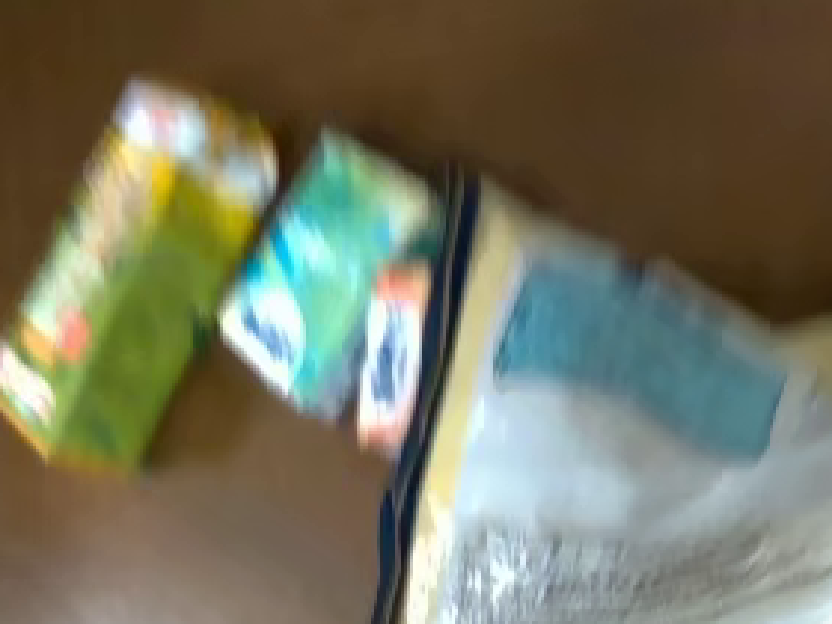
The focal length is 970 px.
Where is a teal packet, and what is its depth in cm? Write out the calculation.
Position in the image: (358, 206)
Edge pixels: (271, 381), (382, 158)
Apparent span = sqrt((382 - 271)^2 + (381 - 158)^2) = 249 px
Real span ≈ 7.7 cm
Depth = focal length * real span / apparent span = 970 * 7.7 / 249 = 30.0 cm
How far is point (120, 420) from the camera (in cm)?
34.9
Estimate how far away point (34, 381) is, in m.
0.337
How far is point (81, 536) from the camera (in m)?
0.369
